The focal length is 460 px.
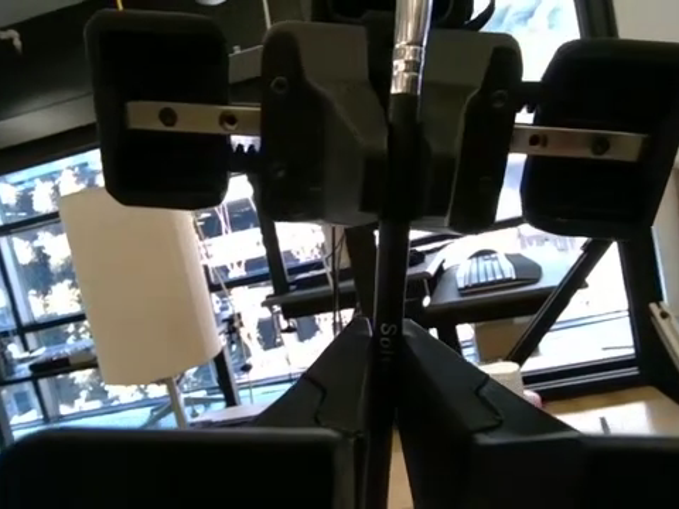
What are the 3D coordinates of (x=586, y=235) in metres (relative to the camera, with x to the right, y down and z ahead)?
(0.085, -0.007, 0.158)

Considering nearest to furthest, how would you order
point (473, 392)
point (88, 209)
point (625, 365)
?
point (473, 392)
point (88, 209)
point (625, 365)

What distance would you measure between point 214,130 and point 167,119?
17mm

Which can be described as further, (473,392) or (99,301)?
(99,301)

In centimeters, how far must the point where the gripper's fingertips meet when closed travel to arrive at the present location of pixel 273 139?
6.7

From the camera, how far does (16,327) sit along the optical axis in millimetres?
3468

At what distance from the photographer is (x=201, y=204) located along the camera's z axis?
161mm

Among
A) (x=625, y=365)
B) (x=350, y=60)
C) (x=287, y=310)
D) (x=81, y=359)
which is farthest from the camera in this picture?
(x=81, y=359)

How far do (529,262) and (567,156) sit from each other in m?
1.150

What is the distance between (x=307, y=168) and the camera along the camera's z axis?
0.139m

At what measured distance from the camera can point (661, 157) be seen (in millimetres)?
146

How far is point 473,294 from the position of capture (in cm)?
103.6

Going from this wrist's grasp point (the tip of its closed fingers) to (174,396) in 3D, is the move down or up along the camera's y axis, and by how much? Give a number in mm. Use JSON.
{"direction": "down", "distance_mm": 175}

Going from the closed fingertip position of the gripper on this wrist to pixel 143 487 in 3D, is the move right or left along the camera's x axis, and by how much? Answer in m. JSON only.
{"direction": "left", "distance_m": 0.025}

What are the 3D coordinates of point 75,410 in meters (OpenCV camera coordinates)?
(-2.047, 1.212, 3.488)

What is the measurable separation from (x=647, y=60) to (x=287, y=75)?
10.9cm

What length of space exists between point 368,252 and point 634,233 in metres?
0.424

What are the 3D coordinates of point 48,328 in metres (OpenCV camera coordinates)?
(-2.222, 0.567, 3.441)

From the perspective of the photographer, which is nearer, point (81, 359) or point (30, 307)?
point (81, 359)

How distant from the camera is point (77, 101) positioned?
3.072 m

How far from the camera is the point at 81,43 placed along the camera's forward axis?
9.944 feet

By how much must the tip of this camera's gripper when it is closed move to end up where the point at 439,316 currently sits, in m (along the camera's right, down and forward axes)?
(0.215, 0.119, 0.924)

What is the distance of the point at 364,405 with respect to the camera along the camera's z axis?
0.066 meters

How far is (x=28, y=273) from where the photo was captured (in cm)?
344.4

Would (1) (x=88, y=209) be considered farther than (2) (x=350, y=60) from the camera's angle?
Yes

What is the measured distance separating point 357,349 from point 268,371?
10.524 ft

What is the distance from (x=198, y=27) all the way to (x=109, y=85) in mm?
34
